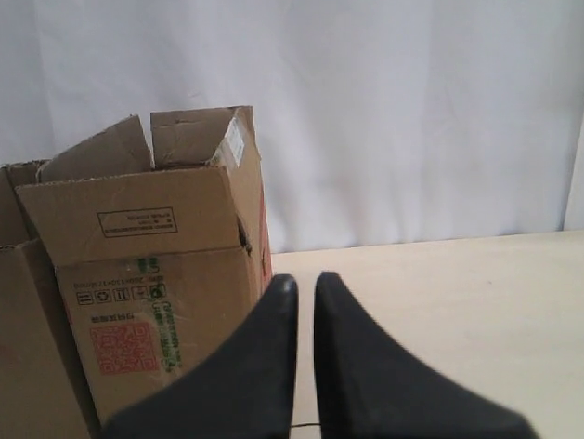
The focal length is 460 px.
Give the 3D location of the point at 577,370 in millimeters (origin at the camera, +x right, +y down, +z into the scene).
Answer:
(260, 137, 426)

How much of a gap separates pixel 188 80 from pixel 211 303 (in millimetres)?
384

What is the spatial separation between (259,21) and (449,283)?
1.355 feet

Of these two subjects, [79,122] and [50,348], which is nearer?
[50,348]

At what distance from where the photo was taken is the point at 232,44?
59.4 centimetres

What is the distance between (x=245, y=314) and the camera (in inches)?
13.12

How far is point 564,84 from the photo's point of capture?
614 millimetres

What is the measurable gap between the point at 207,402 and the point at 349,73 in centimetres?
59.7

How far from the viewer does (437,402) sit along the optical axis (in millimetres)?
61

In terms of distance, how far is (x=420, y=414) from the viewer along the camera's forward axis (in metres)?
0.057

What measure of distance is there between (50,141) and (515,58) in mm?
645

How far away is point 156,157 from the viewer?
1.809 ft

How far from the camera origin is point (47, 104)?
0.626m

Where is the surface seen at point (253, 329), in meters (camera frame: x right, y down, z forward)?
(-0.007, 0.021, 0.086)

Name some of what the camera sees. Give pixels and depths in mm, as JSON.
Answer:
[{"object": "cardboard box", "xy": [153, 286], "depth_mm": 324}]

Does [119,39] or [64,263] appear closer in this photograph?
[64,263]

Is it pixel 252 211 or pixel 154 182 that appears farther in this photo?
pixel 252 211

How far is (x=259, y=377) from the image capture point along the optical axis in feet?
0.226
